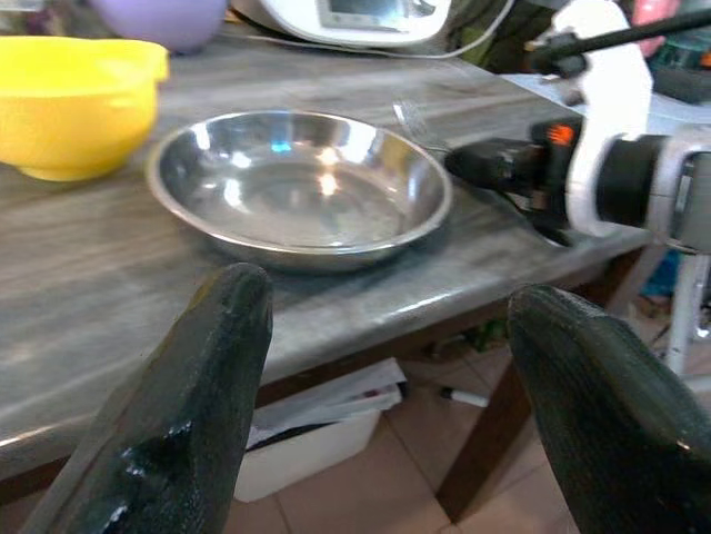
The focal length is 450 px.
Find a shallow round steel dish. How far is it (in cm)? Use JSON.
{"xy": [301, 187], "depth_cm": 28.4}
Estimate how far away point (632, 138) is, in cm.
21.8
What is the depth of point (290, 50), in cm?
54.3
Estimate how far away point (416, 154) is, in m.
0.287
